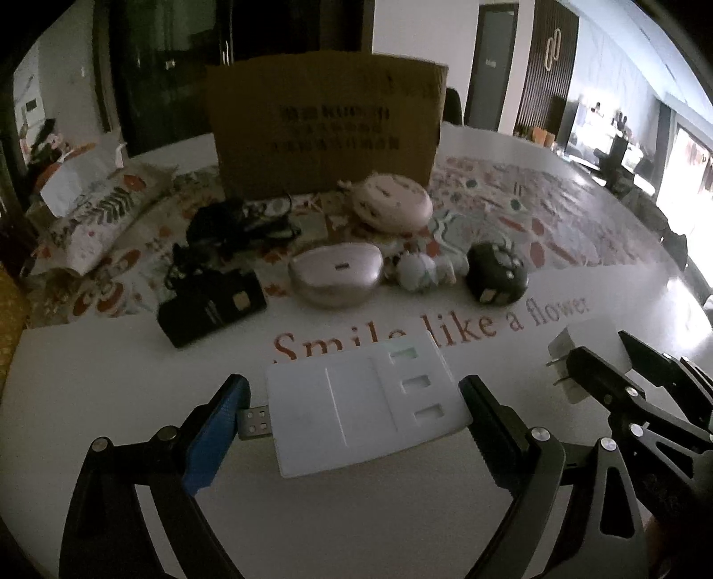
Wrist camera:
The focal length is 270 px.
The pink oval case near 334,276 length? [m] Roughly 0.058 m
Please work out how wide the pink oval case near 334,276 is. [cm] Roughly 4.0 cm
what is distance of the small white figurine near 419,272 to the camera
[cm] Roughly 17.0 cm
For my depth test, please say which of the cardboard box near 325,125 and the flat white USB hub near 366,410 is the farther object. The cardboard box
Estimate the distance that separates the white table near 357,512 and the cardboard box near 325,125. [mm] Roughly 286 mm
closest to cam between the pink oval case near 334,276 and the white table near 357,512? The white table
